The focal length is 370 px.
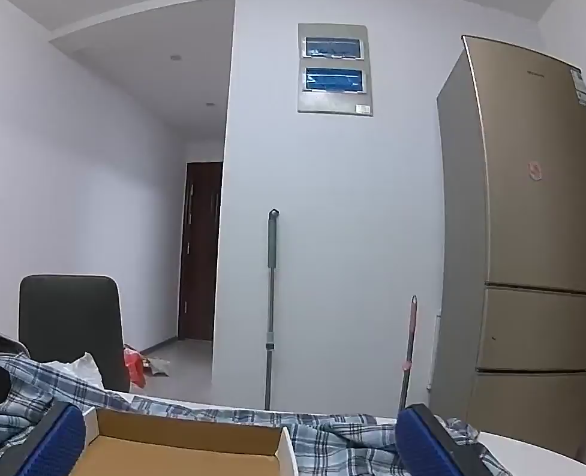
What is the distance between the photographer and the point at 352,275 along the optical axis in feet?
4.87

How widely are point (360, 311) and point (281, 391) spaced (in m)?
0.47

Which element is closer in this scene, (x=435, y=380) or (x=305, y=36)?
(x=435, y=380)

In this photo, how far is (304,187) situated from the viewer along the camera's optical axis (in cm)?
154.3

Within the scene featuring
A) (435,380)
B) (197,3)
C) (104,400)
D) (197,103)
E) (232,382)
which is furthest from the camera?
(197,103)

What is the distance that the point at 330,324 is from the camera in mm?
1469

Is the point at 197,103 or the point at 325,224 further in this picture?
the point at 197,103

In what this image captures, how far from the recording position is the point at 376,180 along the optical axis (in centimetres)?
151.7

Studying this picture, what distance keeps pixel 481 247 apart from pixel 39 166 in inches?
92.31

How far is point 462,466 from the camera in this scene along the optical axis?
0.07m

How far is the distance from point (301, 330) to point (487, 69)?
122.3 centimetres

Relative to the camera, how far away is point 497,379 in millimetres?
927

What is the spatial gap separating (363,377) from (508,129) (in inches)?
43.23

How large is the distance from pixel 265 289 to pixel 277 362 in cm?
31.2

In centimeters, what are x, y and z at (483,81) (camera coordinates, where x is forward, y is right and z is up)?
(100.6, 62.4, 52.5)

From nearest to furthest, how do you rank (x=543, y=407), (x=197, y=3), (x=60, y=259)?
(x=543, y=407)
(x=197, y=3)
(x=60, y=259)

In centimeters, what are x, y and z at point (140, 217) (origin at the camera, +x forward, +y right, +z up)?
(328.2, -142.4, 22.7)

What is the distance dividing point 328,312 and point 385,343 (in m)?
0.27

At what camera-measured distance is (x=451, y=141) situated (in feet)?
4.39

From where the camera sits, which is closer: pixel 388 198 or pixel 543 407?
pixel 543 407

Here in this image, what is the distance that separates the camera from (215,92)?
305.3cm

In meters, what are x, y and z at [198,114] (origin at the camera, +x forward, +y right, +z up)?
(3.562, -0.917, 1.298)

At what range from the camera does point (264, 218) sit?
1.54 m
